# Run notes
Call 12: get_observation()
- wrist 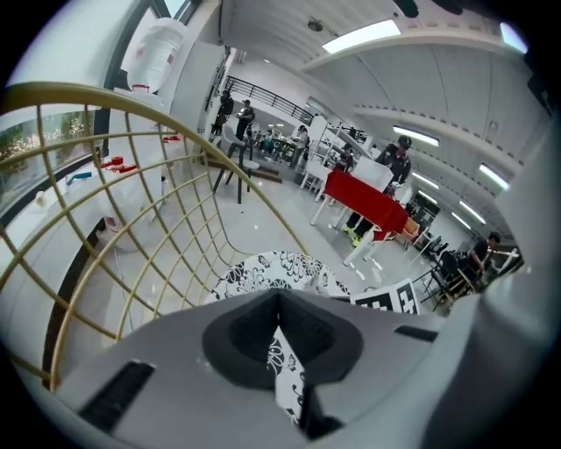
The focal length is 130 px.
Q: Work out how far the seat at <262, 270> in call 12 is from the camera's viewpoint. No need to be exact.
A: 30 centimetres
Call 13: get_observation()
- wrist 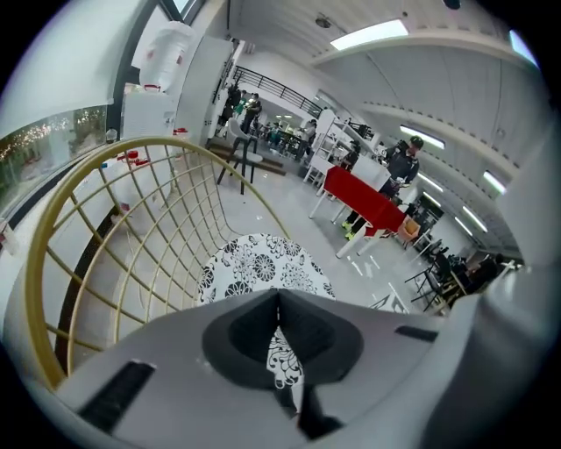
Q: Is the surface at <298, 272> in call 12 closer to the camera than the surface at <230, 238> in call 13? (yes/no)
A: yes
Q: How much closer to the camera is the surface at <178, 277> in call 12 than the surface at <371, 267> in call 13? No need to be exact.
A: 95 centimetres
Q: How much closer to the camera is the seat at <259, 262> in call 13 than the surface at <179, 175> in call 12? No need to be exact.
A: 108 centimetres
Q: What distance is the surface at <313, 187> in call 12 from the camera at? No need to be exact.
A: 364 centimetres
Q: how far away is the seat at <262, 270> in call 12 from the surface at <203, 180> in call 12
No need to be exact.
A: 179 centimetres
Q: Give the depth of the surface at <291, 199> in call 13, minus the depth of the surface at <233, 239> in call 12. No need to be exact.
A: 110 centimetres
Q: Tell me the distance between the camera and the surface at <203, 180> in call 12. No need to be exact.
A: 162 centimetres
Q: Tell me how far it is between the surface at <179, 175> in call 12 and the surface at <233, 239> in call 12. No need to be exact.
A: 133 centimetres
